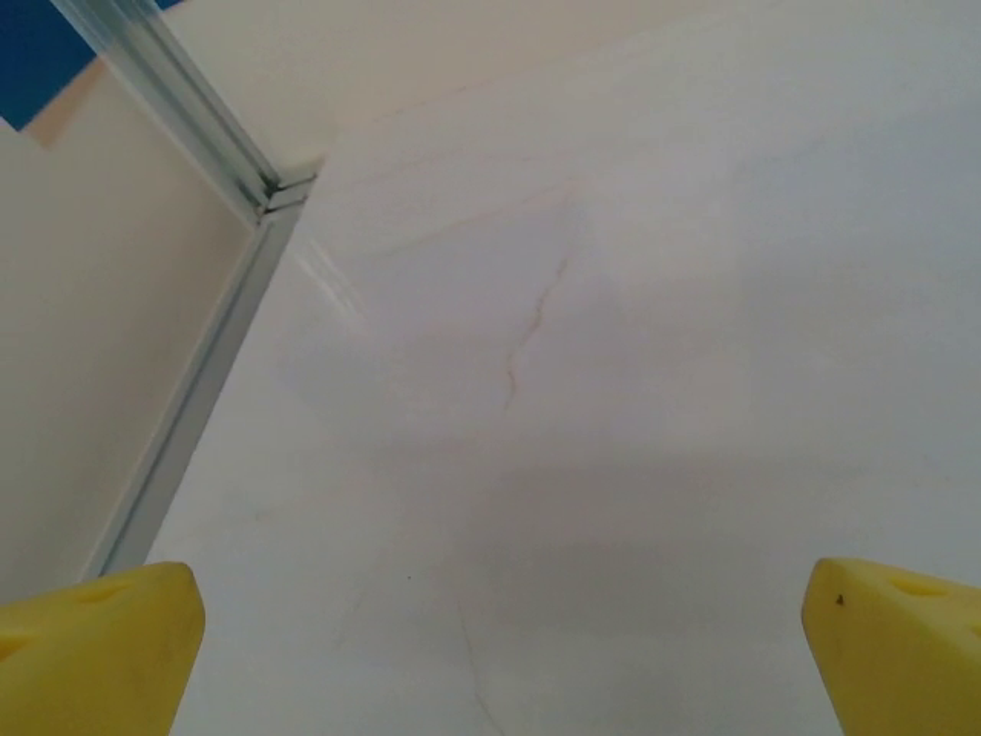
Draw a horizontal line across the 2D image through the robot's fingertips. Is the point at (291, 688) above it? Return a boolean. False
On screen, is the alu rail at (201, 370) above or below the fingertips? Above
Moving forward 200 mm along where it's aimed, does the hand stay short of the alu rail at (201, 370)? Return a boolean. True
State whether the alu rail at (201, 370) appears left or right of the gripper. left
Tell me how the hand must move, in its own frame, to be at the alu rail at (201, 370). 201 mm left, 107 mm down and 296 mm forward
